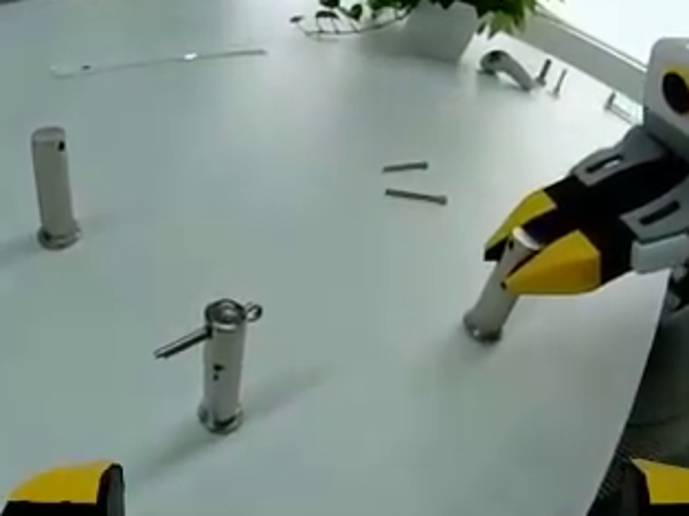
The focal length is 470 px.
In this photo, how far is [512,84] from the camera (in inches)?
34.17

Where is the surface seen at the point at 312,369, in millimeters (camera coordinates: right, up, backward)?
(-15, -52, -211)

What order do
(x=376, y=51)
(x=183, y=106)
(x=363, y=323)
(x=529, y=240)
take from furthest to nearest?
(x=376, y=51) > (x=183, y=106) > (x=363, y=323) > (x=529, y=240)

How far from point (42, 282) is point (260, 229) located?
0.440 ft

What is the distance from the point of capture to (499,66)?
88.1 cm

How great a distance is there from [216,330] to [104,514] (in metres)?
0.071

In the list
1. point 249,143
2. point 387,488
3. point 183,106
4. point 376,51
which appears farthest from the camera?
point 376,51

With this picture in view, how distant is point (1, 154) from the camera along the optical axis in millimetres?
280

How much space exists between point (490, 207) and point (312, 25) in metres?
0.613

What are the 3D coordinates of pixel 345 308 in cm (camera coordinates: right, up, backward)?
(0.1, -2.7, -24.8)

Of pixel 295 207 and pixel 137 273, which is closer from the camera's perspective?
pixel 137 273

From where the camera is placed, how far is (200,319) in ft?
0.714

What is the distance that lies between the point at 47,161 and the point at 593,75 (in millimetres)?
2480

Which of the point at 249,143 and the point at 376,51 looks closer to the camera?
the point at 249,143

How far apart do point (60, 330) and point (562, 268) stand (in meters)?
0.239

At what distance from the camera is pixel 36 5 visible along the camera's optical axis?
0.679 meters

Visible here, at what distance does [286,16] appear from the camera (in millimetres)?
850

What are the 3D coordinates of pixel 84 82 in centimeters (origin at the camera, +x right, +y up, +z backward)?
(-27.3, 18.4, -40.9)

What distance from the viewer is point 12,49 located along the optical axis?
46.2cm

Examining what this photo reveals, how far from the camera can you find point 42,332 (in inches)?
7.24

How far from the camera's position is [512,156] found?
507 millimetres

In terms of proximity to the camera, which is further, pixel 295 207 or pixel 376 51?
pixel 376 51
